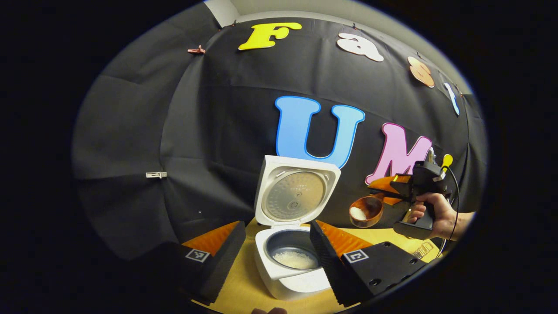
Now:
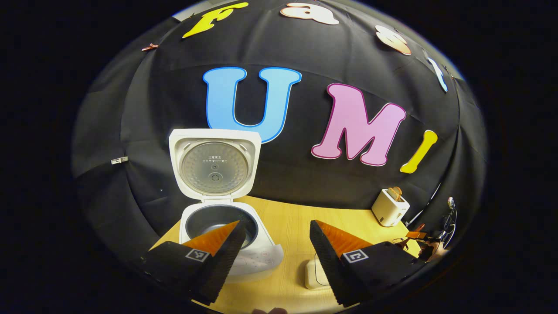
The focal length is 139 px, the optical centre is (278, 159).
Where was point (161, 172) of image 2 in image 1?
[203, 194]
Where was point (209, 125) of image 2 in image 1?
[277, 153]
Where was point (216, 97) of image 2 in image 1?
[288, 126]
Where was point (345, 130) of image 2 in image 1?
[391, 162]
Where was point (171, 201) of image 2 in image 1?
[207, 223]
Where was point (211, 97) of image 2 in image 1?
[283, 125]
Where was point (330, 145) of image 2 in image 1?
[380, 175]
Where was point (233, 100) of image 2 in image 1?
[306, 132]
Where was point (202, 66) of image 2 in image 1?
[272, 90]
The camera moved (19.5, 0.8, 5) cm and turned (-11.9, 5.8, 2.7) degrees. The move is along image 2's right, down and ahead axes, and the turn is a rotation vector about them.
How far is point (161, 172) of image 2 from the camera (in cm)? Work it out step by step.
In image 1: (203, 194)
Lens distortion: too large to triangulate
Depth by eye ≈ 54.5 cm
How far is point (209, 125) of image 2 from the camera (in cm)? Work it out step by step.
In image 1: (277, 153)
Lens distortion: too large to triangulate
Depth by eye ≈ 45.8 cm
